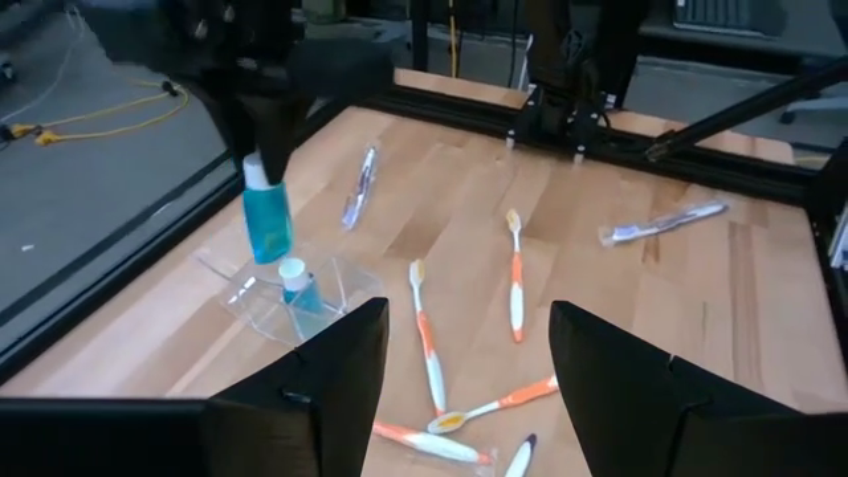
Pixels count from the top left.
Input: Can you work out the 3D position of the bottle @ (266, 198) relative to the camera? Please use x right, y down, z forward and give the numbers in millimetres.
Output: (-118, -33, 313)
